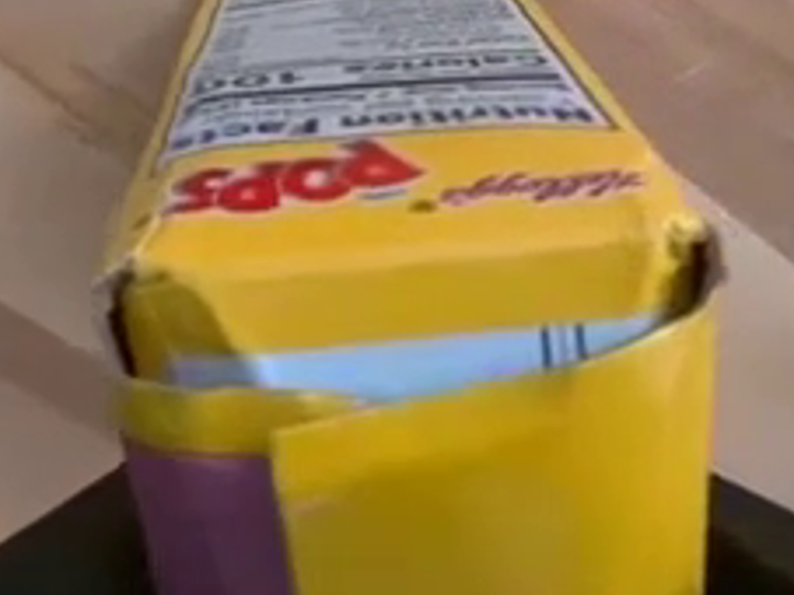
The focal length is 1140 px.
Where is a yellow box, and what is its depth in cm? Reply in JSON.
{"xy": [407, 285], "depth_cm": 6.8}
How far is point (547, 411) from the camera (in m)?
0.069
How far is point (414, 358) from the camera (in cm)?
6.9
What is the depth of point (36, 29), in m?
0.181
